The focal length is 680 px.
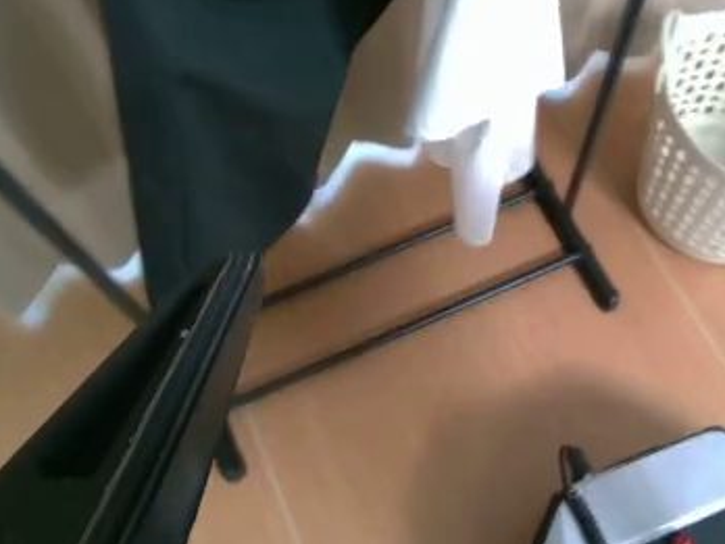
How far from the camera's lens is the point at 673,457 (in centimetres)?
89.6

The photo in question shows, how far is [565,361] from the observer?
1.199 metres

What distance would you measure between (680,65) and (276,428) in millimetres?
968

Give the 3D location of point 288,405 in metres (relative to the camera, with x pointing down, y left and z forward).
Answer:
(0.239, 0.127, 1.238)

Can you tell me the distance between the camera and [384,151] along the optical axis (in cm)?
143.6

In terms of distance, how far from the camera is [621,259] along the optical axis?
1268 mm

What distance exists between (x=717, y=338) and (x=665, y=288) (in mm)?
133

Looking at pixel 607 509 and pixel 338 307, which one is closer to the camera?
pixel 607 509

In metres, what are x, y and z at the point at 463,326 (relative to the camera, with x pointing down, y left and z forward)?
(0.101, -0.192, 1.257)

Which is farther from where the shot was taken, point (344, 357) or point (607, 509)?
point (344, 357)

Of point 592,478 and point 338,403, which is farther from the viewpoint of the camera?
point 338,403

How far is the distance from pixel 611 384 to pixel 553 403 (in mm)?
113

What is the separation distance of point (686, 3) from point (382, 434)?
1001 mm

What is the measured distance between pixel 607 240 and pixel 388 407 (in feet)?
1.757

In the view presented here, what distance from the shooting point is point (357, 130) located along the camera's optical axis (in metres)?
1.323

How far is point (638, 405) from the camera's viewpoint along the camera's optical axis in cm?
114.5

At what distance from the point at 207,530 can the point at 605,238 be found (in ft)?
2.944

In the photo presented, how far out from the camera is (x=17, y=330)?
53.35 inches

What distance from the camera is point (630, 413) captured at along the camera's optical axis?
3.747 ft

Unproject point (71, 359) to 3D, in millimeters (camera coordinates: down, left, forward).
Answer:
(161, 522, 1317)

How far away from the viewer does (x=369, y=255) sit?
1316 millimetres
